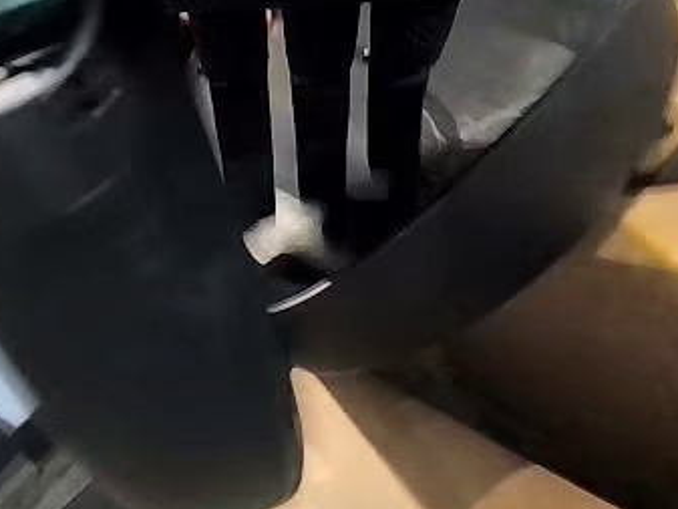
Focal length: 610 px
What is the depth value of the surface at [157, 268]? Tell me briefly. From the lens, the surface at [157, 268] is about 0.056 meters away.
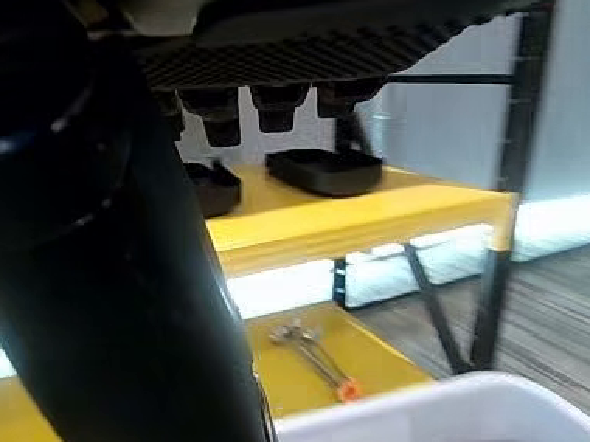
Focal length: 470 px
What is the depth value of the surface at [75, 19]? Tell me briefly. From the lens, the surface at [75, 19] is about 0.050 meters away.
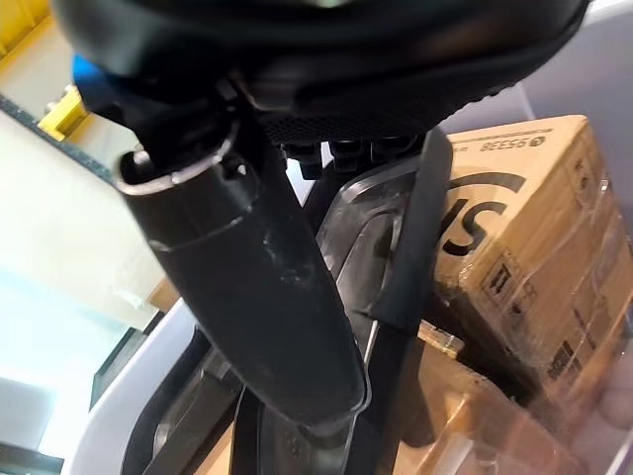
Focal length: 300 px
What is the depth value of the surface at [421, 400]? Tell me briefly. From the lens, the surface at [421, 400] is about 0.173 meters away.
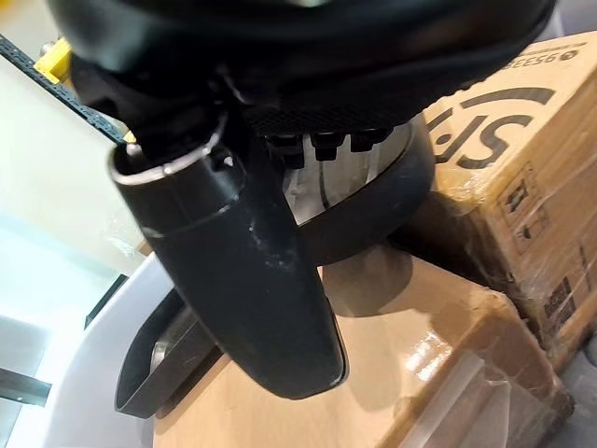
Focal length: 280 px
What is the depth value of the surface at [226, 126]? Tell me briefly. From the lens, the surface at [226, 126] is about 0.050 meters away.
